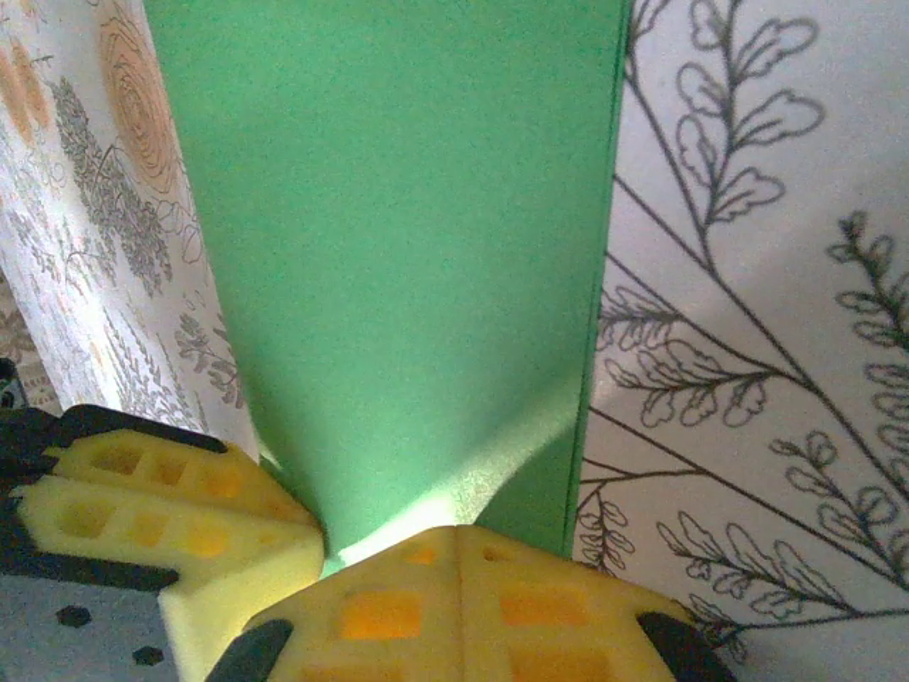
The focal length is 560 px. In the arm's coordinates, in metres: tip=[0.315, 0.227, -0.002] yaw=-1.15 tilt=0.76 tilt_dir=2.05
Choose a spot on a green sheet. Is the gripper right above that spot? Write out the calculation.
Green sheet: pixel (399, 162)
Going straight down, the gripper lands at: (468, 549)
Offset right in the picture ≈ -0.011 m
Offset up in the picture ≈ 0.062 m
Picture right, in the arm's axes = (cos(yaw), sin(yaw)) = (cos(-1.15), sin(-1.15)) = (0.408, -0.913)
Picture up, in the arm's axes = (-sin(yaw), cos(yaw)) = (0.913, 0.408)
Move = offset right × picture right + offset up × picture up = -0.011 × (0.408, -0.913) + 0.062 × (0.913, 0.408) = (0.052, 0.035) m
New position = tip + move = (0.315, 0.227) + (0.052, 0.035) = (0.367, 0.262) m
Distance to move = √(0.052² + 0.035²) = 0.063 m
Lined up (within 0.02 m)? 0.063 ≥ 0.02, so no
